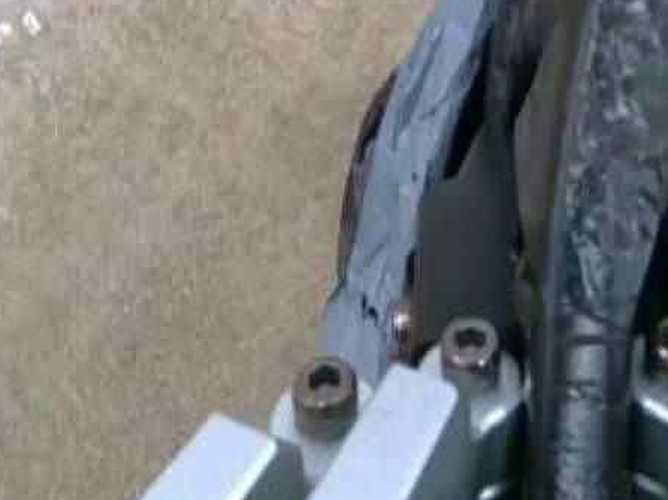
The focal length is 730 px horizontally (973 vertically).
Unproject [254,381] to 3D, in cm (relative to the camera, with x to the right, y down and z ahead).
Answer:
(-3.7, 4.8, 37.3)

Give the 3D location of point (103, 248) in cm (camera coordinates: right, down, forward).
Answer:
(-10.8, -0.2, 37.3)

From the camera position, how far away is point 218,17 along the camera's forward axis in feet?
1.377

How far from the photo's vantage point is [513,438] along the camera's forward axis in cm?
9.4

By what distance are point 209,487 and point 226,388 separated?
0.292 meters

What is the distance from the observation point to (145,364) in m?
0.364

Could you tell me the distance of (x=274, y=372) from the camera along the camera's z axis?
376 mm

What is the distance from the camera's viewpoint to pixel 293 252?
1.293 ft

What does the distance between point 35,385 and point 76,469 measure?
0.034 metres

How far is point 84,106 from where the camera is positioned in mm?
389

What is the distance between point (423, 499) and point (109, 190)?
32.6cm

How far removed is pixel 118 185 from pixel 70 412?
0.278 ft

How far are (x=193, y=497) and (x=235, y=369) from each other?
0.295 metres

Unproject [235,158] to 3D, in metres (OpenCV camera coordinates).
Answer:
(-0.051, -0.037, 0.400)

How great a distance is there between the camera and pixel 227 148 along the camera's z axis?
40.1cm

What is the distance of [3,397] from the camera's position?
34.8 centimetres

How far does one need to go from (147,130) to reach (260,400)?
12.0 centimetres

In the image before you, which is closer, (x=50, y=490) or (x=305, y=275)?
(x=50, y=490)

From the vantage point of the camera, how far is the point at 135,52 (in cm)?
40.3
